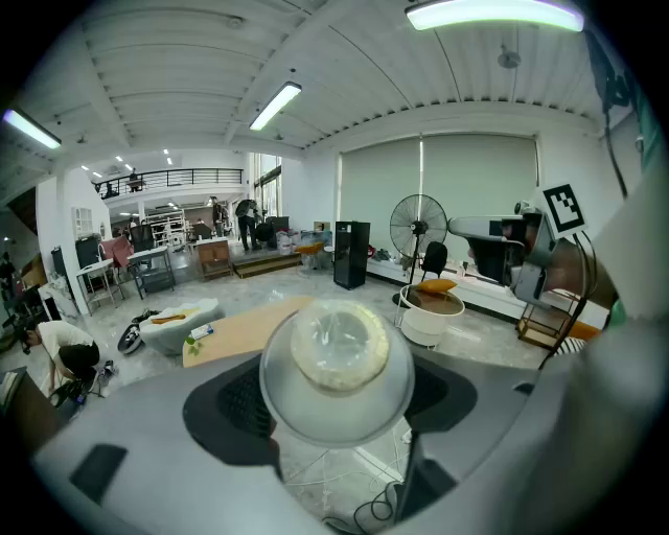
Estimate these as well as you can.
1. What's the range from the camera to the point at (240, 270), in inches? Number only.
124.2
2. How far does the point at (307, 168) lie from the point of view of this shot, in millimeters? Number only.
3817
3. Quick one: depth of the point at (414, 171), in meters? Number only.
2.307
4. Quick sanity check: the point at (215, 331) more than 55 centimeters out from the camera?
yes
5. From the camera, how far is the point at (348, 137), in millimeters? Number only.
2669
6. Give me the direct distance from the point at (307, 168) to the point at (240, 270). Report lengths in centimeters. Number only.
310.2
